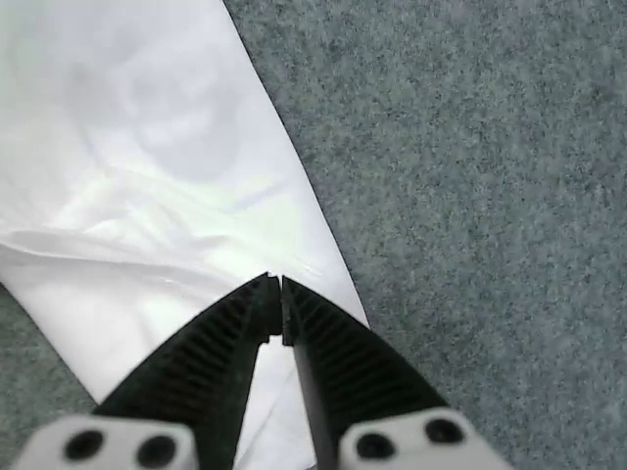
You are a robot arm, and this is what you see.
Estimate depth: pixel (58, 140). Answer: approx. 18.5 centimetres
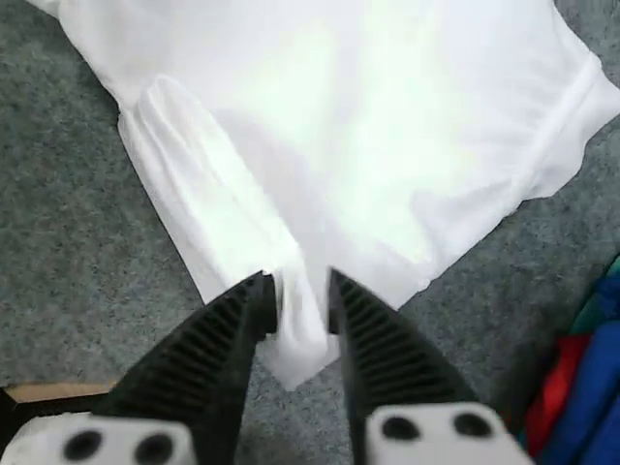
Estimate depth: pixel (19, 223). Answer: approx. 19.3 centimetres
